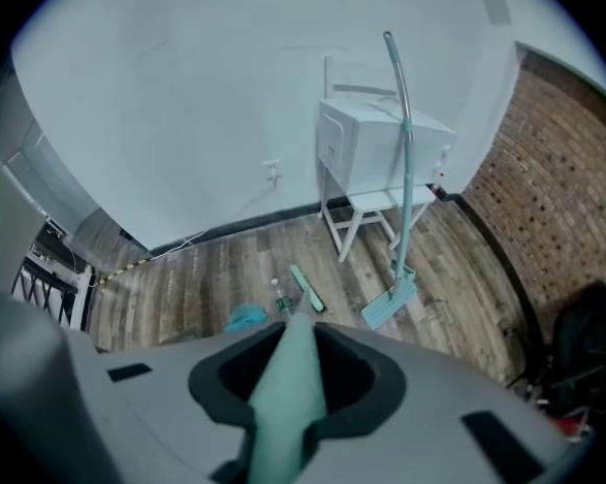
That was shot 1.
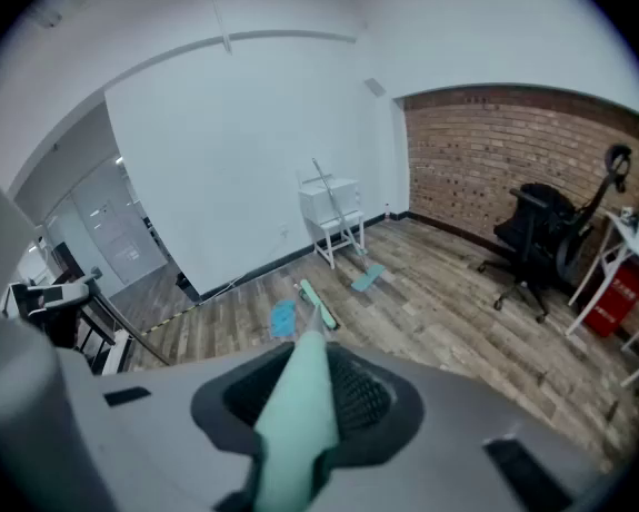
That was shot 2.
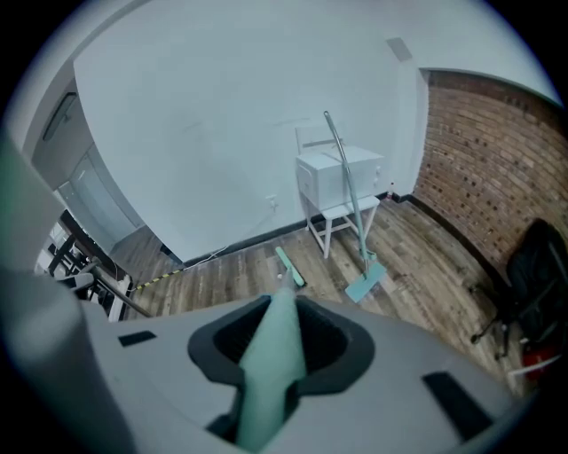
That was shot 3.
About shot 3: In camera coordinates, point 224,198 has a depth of 90 centimetres.
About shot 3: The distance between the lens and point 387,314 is 62 centimetres.
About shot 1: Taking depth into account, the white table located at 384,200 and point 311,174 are 45 centimetres apart.
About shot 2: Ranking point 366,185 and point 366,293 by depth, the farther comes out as point 366,185.
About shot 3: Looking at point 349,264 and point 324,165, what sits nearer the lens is point 324,165.
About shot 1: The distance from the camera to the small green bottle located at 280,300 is 70 centimetres.
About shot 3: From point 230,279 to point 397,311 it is 123 centimetres.
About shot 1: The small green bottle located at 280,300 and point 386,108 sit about 88 centimetres from each other.
